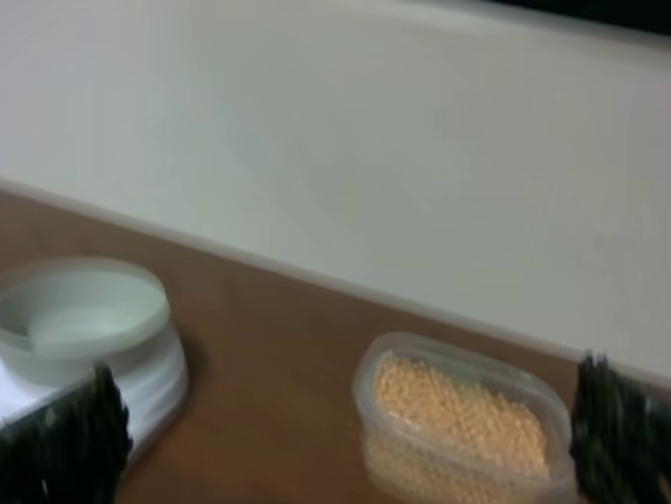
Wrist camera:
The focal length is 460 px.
depth of pixel <636, 286>: 55.5cm
pixel <569, 151> depth (from camera): 52.0cm
pixel <236, 213> depth value: 63.7cm
pixel <425, 128> depth value: 54.6cm
